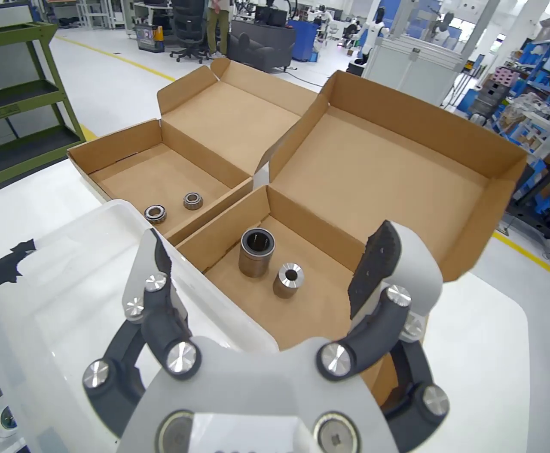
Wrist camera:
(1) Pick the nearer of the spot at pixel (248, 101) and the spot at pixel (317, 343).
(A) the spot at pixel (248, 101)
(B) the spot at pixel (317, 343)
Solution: (B) the spot at pixel (317, 343)
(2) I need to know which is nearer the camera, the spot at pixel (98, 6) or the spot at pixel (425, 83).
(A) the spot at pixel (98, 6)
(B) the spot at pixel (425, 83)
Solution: (B) the spot at pixel (425, 83)
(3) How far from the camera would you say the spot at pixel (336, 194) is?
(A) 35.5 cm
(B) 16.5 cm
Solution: (A) 35.5 cm
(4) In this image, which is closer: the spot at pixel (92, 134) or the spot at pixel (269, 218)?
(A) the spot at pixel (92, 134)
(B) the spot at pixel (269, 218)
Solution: (B) the spot at pixel (269, 218)
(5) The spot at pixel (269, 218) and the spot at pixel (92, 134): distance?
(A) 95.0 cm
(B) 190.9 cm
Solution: (B) 190.9 cm
